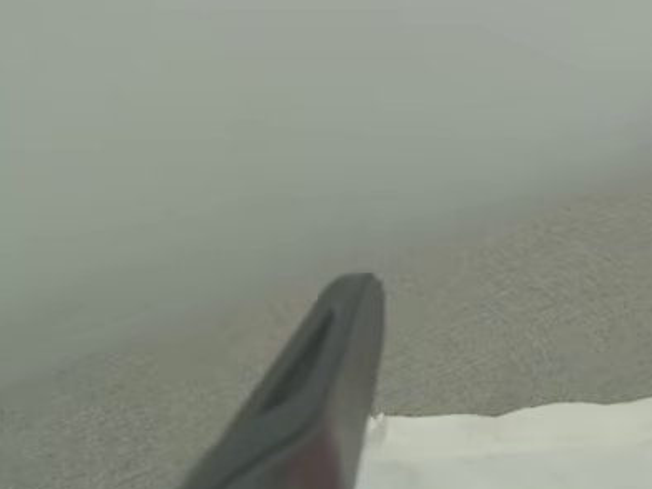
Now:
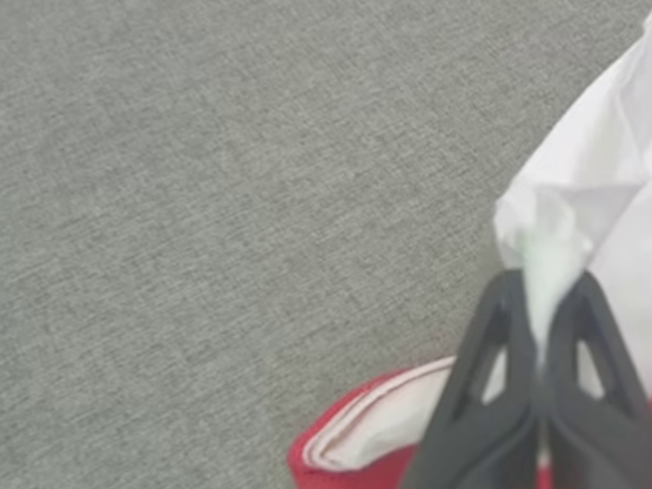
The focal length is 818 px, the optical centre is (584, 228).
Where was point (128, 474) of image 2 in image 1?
out of view
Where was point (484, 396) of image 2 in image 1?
moved
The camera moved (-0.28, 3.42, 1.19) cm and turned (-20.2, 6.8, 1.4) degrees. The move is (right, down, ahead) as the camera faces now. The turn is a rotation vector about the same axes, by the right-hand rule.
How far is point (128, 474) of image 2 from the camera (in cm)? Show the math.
In image 1: out of view, so can't triangulate
Estimated depth ≈ 19.5 cm
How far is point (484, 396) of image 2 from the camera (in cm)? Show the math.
In image 1: it moved, so can't triangulate
Estimated depth ≈ 8.5 cm
